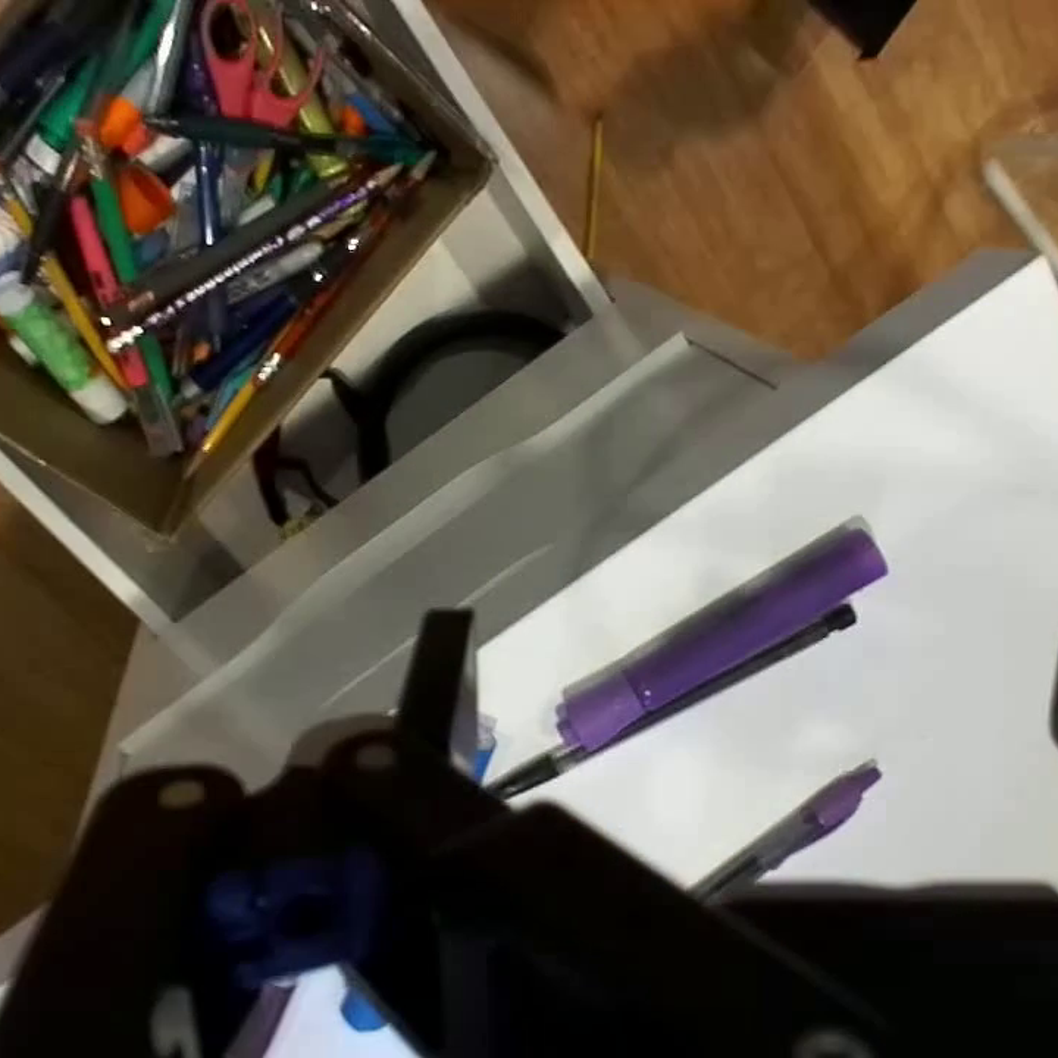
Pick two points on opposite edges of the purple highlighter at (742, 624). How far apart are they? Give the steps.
Physical size ~ 12.1 cm
Edges: (560, 735), (874, 545)
Size in pixels = sqrt((874 - 560)**2 + (735 - 545)**2) = 367 px
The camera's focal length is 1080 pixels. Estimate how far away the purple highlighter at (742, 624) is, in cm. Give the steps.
Distance = focal length * physical size / size in pixels = 1080 * 12.1 / 367 = 35.6 cm
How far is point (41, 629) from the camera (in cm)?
106.6
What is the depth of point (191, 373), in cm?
53.1
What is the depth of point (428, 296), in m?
0.702
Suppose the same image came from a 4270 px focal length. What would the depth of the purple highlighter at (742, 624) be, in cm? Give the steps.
Distance = focal length * physical size / size in pixels = 4270 * 12.1 / 367 = 140.8 cm
